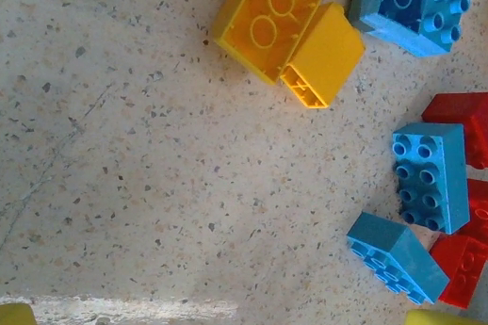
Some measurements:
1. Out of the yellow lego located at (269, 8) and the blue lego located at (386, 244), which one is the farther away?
blue lego
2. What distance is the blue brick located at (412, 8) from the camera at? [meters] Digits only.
0.184
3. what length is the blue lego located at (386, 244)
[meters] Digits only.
0.070
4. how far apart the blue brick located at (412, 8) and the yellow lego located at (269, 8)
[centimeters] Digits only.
8.7
